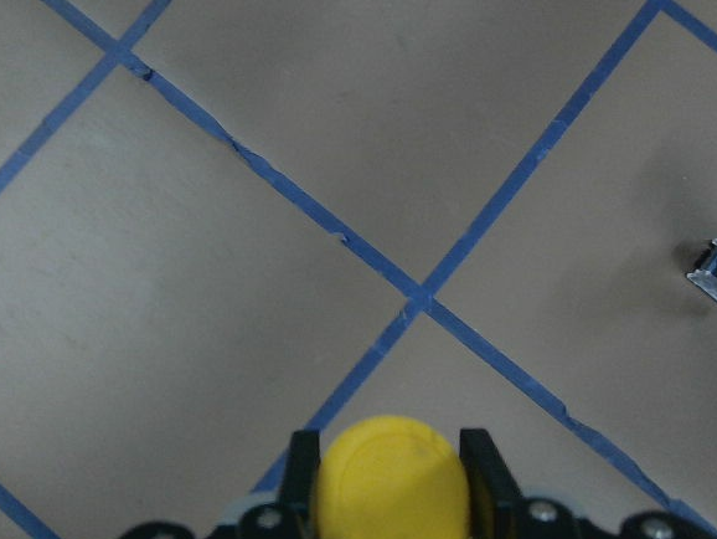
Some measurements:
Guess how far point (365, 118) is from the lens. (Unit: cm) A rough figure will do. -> About 33 cm
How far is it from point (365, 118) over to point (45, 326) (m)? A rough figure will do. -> About 0.21 m
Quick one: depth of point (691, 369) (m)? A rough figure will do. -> About 0.33 m
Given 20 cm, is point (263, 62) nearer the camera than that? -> No
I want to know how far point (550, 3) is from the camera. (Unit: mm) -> About 344 mm
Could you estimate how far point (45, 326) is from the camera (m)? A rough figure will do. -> About 0.30 m
